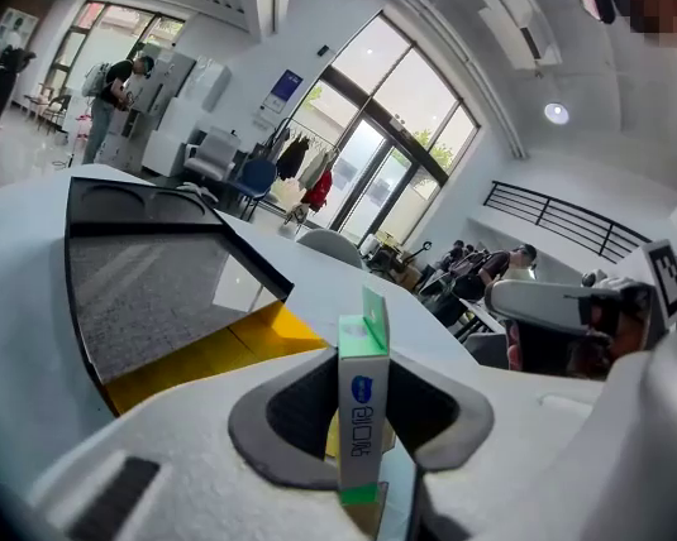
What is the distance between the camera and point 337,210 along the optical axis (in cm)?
369.9

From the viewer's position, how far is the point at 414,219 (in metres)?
4.254

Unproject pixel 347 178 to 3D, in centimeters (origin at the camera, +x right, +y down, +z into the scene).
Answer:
(15.0, -175.2, 340.4)

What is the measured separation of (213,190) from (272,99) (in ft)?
5.225

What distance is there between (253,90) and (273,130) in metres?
0.696

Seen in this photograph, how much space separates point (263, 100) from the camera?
2.115 m

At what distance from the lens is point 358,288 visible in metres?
0.595

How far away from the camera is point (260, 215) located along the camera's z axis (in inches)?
110.82

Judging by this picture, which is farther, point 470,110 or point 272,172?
point 470,110

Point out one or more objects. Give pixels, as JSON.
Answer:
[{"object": "bandage box", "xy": [363, 405]}]

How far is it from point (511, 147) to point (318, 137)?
5.039 m

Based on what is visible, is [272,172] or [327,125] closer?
[272,172]

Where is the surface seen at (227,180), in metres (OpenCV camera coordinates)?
(-1.338, -1.042, 1.976)

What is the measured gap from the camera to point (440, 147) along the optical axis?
3438 millimetres

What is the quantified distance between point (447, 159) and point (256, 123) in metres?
4.063

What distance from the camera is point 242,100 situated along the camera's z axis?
6.651 feet

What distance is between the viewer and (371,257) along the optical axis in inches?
154.51

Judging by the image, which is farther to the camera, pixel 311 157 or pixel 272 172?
pixel 311 157
